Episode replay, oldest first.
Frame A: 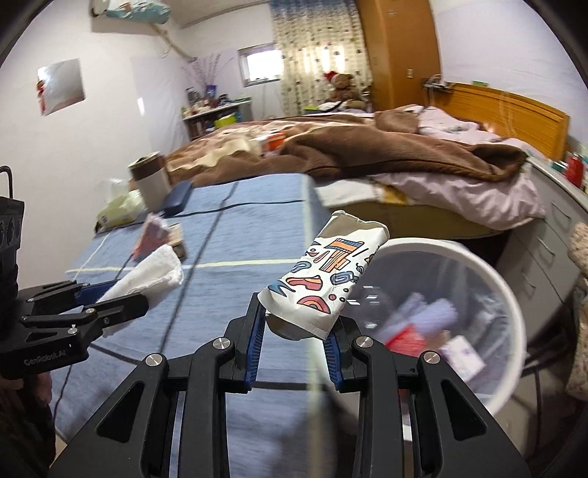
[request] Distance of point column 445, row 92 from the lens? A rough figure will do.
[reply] 4 ft.
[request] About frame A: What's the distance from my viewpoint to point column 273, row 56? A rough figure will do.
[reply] 6 ft.
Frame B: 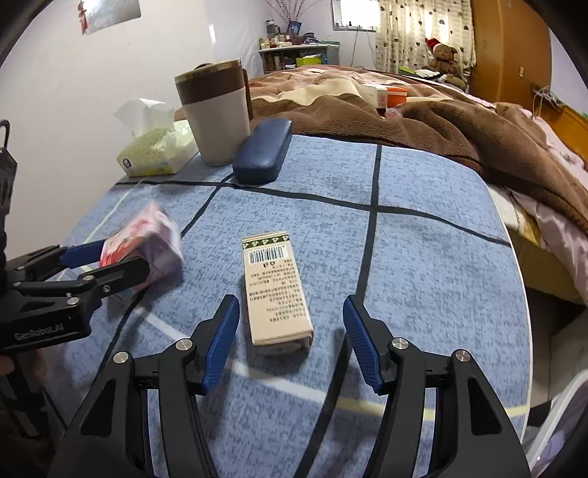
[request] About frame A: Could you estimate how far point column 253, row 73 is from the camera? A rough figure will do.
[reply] 7 ft.
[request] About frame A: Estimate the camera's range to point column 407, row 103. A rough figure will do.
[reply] 5 ft.
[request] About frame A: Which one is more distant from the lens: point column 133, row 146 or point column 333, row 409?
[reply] Point column 133, row 146.
